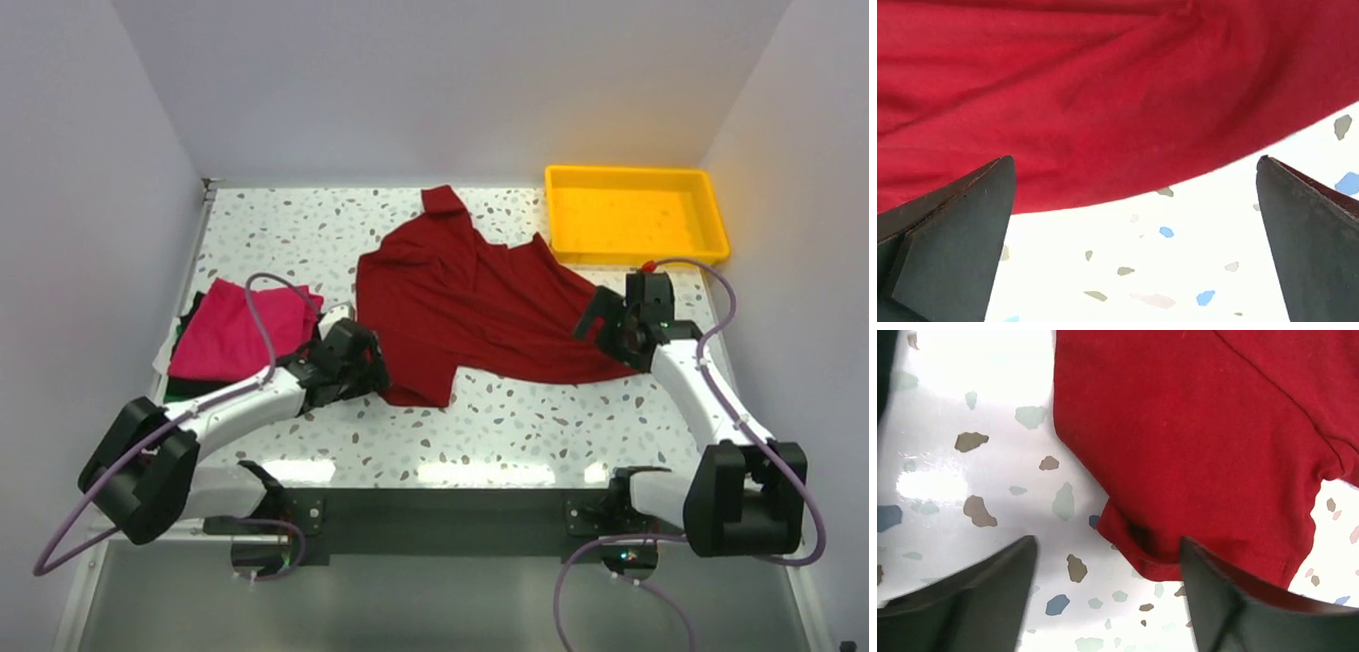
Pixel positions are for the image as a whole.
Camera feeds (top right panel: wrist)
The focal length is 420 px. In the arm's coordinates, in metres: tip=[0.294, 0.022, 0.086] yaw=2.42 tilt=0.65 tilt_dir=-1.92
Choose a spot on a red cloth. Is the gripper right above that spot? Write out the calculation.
Red cloth: at (1110, 15)
Spot straight below the gripper: (1175, 113)
Offset right in the picture: about -0.034 m
Offset up in the picture: about 0.050 m
Picture right, in the arm's axes = (cos(yaw), sin(yaw)) = (cos(2.42), sin(2.42)) = (-0.751, 0.661)
Picture up, in the arm's axes = (-sin(yaw), cos(yaw)) = (-0.661, -0.751)
Move = offset right * picture right + offset up * picture up = -0.034 * (-0.751, 0.661) + 0.050 * (-0.661, -0.751) = (-0.008, -0.060) m
Goal = tip + move = (0.294, 0.022) + (-0.008, -0.060) = (0.286, -0.038) m
Length of the move = sqrt((-0.008)^2 + (-0.060)^2) = 0.061 m
Lined up (within 0.02 m)? 0.061 >= 0.02, so no
